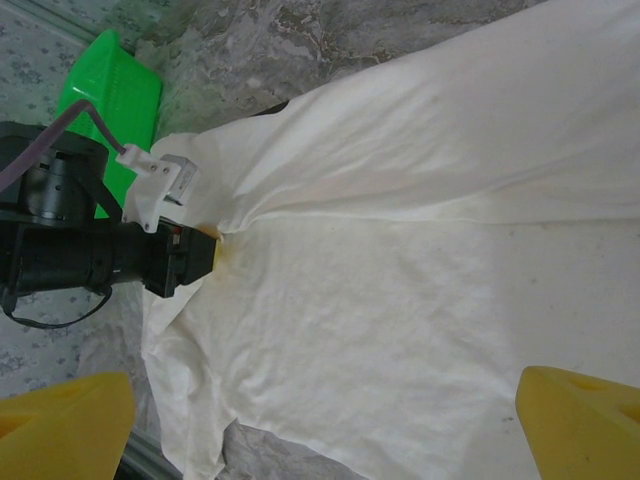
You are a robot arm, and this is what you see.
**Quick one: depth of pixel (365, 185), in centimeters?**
33.2 cm.

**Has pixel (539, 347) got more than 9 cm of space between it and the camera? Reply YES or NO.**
YES.

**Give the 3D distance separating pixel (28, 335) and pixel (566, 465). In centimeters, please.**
85.9 cm.

